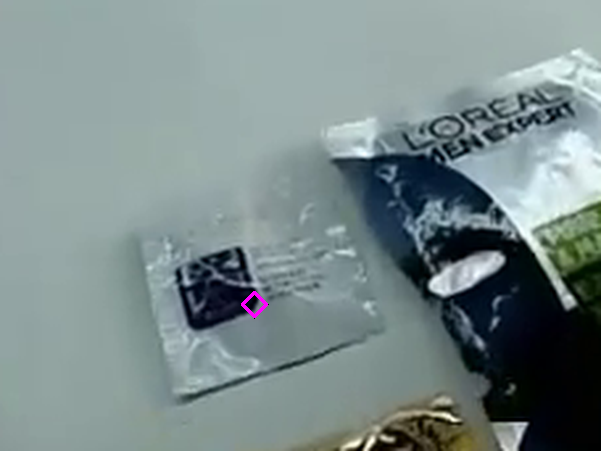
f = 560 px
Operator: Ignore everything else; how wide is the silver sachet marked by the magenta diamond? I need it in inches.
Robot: Roughly 2.6 inches.
